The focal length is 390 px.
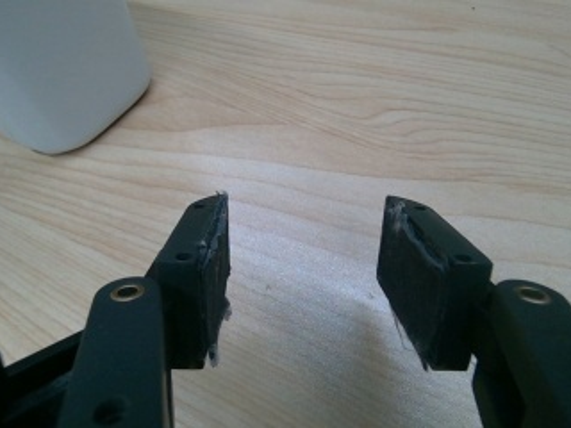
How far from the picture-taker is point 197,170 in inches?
6.30

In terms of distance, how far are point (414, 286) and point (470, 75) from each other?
0.456ft

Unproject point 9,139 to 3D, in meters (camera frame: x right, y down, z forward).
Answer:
(-0.130, -0.035, 0.178)

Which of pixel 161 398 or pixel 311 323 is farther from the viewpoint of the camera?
pixel 311 323

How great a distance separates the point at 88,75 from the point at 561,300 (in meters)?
0.17

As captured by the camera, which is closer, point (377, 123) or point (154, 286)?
point (154, 286)

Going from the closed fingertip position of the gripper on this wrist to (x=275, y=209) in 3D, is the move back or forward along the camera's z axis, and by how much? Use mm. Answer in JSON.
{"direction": "forward", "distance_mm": 35}

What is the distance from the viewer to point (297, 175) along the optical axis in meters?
0.15

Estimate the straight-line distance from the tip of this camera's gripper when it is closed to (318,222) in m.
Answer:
0.03

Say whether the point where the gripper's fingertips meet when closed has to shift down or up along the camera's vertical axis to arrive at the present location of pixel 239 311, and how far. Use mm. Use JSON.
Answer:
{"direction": "down", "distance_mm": 25}

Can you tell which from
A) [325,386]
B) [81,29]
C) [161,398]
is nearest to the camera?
[161,398]

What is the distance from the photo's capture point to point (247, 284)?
0.13m

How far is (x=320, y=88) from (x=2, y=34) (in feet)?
0.41

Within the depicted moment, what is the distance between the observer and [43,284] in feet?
0.45

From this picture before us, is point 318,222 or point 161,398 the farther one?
point 318,222

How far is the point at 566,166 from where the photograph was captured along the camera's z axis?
0.15m

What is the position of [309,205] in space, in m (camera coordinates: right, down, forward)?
(0.009, -0.003, 0.147)

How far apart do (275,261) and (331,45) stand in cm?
12.6

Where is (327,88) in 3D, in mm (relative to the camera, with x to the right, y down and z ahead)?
(20, -59, 183)

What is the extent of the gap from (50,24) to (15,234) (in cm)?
8.0

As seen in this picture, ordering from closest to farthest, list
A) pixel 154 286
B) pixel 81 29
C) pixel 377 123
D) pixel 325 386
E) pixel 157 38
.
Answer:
pixel 154 286
pixel 325 386
pixel 81 29
pixel 377 123
pixel 157 38

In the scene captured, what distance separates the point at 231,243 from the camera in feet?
0.46

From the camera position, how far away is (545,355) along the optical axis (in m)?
0.06

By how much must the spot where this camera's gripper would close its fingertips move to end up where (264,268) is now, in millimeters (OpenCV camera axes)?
(-13, 12, 22)

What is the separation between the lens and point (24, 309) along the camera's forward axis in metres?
0.13

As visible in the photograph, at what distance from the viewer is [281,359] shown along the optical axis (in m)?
0.12

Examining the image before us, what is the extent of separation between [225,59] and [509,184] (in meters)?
0.14
